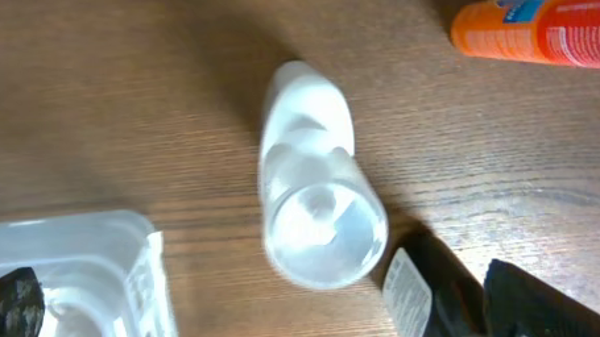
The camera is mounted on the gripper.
<question>Scanning upward from the bottom edge of the image, which of the orange tube at 590,26 or the white bottle at 321,204 do you hit first?</question>
<answer>the white bottle</answer>
<question>To carry the white bottle at 321,204 over to the orange tube at 590,26, should the arm head toward the left side of the frame?</question>
<answer>no</answer>
<question>With pixel x growing to the right, is the x of the orange tube at 590,26 minus the x of the white bottle at 321,204 negative or positive?</question>
<answer>positive</answer>
